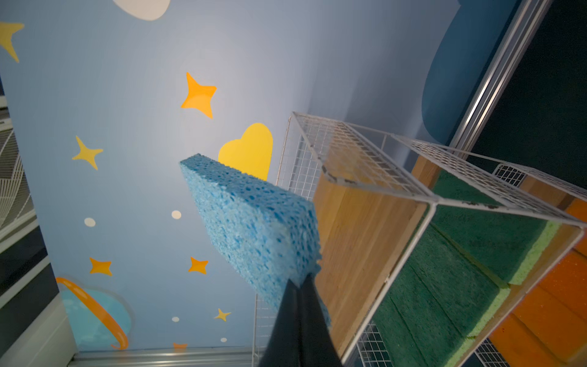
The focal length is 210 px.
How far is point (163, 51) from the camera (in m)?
0.35
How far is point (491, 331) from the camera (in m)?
0.23
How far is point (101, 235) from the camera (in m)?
0.46
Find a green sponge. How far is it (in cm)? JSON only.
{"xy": [469, 292], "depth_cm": 23.1}
